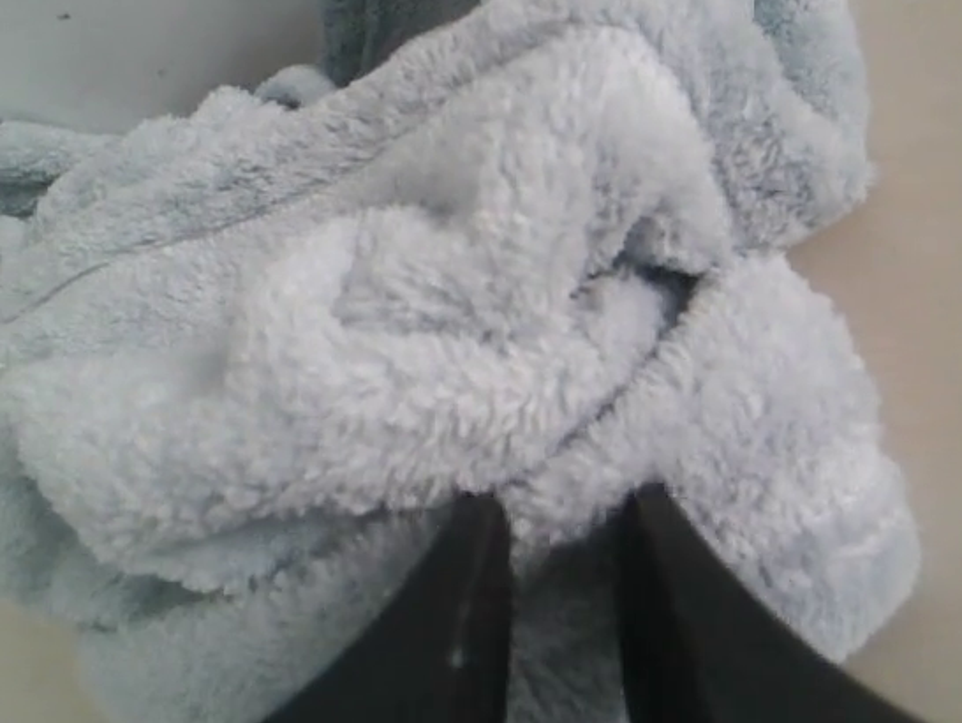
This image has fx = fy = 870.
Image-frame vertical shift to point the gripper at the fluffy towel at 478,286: up
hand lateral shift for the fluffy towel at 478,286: 10 mm to the left
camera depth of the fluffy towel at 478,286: 108 mm
